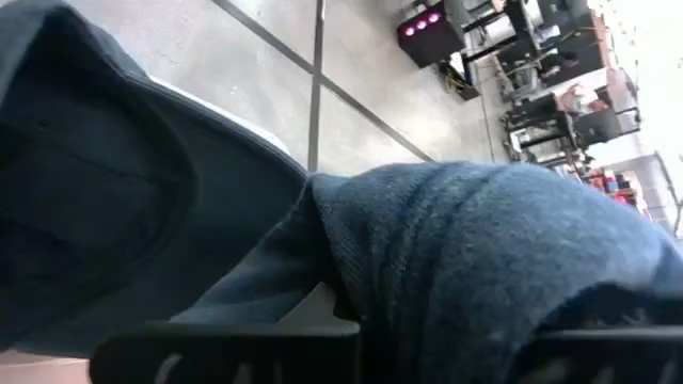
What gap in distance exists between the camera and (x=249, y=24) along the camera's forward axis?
184.0 centimetres

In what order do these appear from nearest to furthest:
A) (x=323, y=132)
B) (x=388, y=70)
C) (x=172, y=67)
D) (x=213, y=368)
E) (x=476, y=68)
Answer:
(x=213, y=368)
(x=172, y=67)
(x=323, y=132)
(x=388, y=70)
(x=476, y=68)

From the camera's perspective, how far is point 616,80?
14.364 feet

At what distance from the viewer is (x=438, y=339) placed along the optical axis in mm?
56

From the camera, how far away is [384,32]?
10.724ft

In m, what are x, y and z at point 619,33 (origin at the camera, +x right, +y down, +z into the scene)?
(3.361, -1.969, 4.166)

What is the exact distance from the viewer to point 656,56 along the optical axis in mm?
4025

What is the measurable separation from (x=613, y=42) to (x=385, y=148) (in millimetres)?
3709

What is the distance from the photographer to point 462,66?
455.3 cm

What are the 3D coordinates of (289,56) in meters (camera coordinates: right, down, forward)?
(-0.320, -0.827, 2.048)

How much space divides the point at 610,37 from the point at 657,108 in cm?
103.2

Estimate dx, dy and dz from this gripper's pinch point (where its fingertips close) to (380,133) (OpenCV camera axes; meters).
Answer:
(0.277, -0.498, 2.597)

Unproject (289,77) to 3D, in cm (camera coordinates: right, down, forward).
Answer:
(-31.3, -68.4, 200.4)

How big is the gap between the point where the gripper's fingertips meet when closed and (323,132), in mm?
2061

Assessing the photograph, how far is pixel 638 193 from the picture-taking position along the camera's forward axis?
4425 millimetres

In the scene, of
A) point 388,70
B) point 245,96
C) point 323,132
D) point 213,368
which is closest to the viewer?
point 213,368

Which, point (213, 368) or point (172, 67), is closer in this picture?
point (213, 368)

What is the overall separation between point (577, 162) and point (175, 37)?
532.7 cm

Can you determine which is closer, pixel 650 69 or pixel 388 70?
pixel 388 70

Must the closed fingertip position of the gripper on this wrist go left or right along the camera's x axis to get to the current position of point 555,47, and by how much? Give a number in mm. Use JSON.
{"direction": "right", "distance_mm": 2617}

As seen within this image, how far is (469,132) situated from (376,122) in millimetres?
2365

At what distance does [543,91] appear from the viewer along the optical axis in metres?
4.949

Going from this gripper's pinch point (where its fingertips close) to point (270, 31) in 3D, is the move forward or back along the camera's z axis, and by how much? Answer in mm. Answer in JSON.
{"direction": "forward", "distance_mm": 1863}

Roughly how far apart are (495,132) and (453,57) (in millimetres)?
1692

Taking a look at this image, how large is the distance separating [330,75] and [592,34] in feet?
12.461

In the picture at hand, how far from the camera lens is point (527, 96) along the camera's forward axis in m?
5.127
